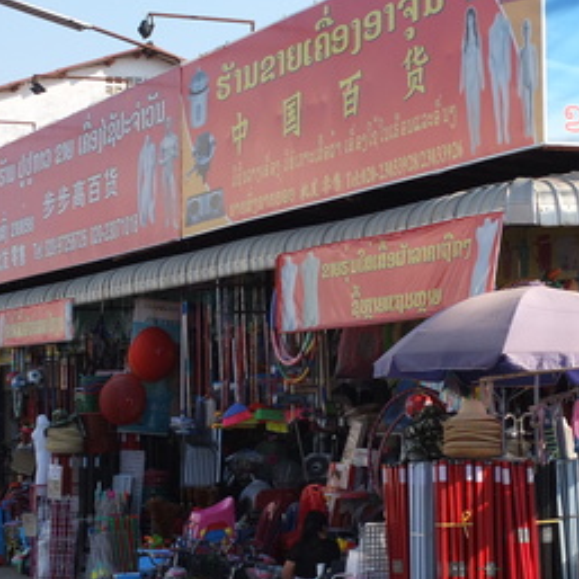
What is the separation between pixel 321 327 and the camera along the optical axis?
13199mm

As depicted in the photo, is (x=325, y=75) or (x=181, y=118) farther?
(x=181, y=118)

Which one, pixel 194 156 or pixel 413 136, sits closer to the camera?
pixel 413 136

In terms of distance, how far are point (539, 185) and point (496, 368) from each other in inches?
63.3

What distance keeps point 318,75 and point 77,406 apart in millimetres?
5714

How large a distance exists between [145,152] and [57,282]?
3.79 meters

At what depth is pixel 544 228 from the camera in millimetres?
12085

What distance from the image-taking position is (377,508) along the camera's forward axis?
12697mm

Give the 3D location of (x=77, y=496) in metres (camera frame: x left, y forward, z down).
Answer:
(2.43, 17.92, 2.39)

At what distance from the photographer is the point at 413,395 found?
12076 mm

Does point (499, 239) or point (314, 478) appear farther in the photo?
point (314, 478)

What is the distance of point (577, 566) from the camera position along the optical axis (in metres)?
10.4

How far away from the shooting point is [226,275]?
1530cm

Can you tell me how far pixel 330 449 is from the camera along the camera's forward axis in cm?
1521

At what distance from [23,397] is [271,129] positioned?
8038mm

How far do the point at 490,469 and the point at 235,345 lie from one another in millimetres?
6212

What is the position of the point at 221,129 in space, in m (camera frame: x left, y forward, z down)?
(0.69, 16.00, -1.65)

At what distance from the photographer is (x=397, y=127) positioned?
42.6ft

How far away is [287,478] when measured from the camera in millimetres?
15691

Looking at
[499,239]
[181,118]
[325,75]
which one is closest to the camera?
[499,239]

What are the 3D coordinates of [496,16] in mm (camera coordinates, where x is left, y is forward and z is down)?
(-1597, 11777, -2106)

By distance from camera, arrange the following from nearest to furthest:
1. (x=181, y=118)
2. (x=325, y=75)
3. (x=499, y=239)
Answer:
(x=499, y=239), (x=325, y=75), (x=181, y=118)

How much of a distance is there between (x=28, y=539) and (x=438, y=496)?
30.9 feet
